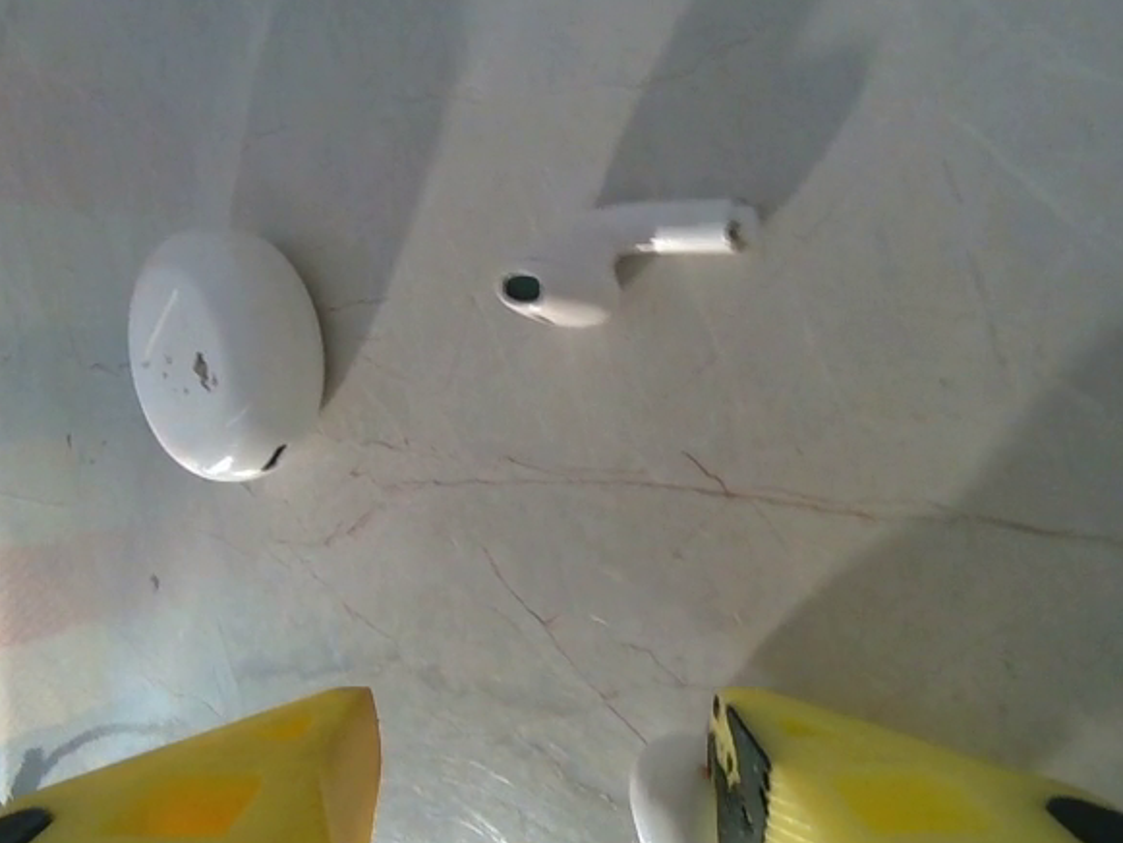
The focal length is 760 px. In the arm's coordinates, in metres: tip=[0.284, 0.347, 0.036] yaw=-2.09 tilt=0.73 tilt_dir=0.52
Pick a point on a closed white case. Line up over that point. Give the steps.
Closed white case: at (227, 356)
Where the gripper would land: (640, 665)
Gap right in the picture ≈ -0.071 m
Gap up in the picture ≈ 0.046 m
Picture right, in the arm's axes = (cos(yaw), sin(yaw)) = (cos(-2.09), sin(-2.09)) = (-0.496, -0.868)
Picture up, in the arm's axes = (-sin(yaw), cos(yaw)) = (0.868, -0.496)
Move = gap right · picture right + gap up · picture up = -0.071 · (-0.496, -0.868) + 0.046 · (0.868, -0.496) = (0.075, 0.039) m
Target = tip + move = (0.284, 0.347) + (0.075, 0.039) = (0.359, 0.386) m
Distance to move = √(0.075² + 0.039²) = 0.085 m
Lined up to begin with (within 0.02 m)? 0.085 ≥ 0.02, so no
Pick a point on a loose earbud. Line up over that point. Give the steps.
Loose earbud: at (588, 275)
Where the gripper would land: (640, 665)
Gap right in the picture ≈ -0.001 m
Gap up in the picture ≈ 0.055 m
Picture right, in the arm's axes = (cos(yaw), sin(yaw)) = (cos(-2.09), sin(-2.09)) = (-0.496, -0.868)
Picture up, in the arm's axes = (-sin(yaw), cos(yaw)) = (0.868, -0.496)
Move = gap right · picture right + gap up · picture up = -0.001 · (-0.496, -0.868) + 0.055 · (0.868, -0.496) = (0.048, -0.026) m
Target = tip + move = (0.284, 0.347) + (0.048, -0.026) = (0.332, 0.321) m
Distance to move = √(0.048² + (-0.026)²) = 0.055 m
Lined up to begin with (within 0.02 m)? 0.055 ≥ 0.02, so no
